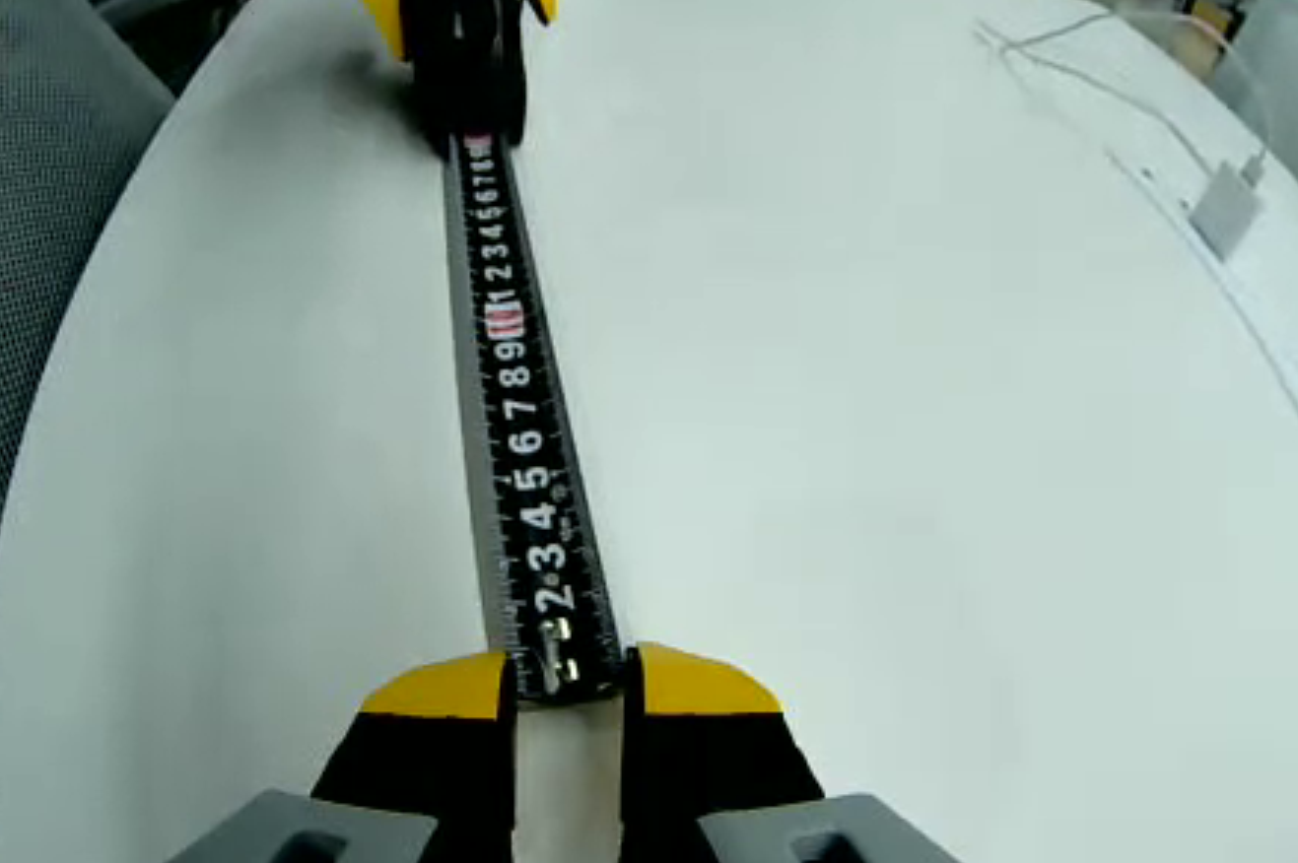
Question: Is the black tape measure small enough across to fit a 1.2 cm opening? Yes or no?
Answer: no

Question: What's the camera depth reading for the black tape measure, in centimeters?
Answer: around 12.2 cm

